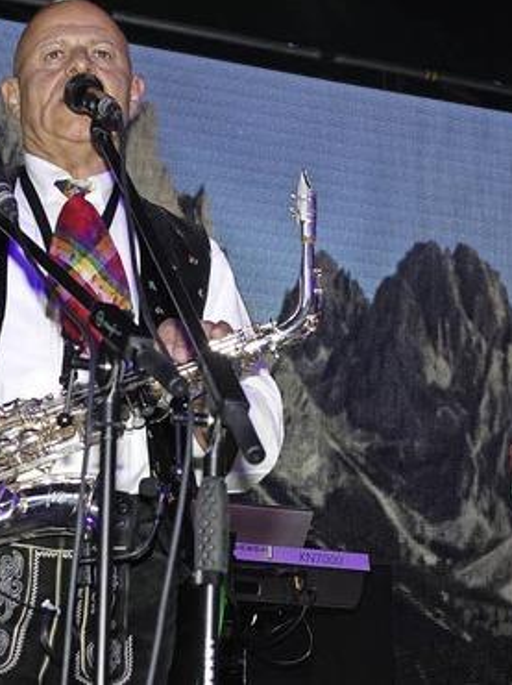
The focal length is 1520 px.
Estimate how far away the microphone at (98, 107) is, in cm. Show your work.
Edge pixels: (68, 79), (121, 132)
True size across the view ≈ 12.8 cm
Size in pixels = √((121 - 68)² + (132 - 79)²) = 75 px
Depth = focal length × true size / size in pixels = 1520 × 12.8 / 75 = 259.4 cm
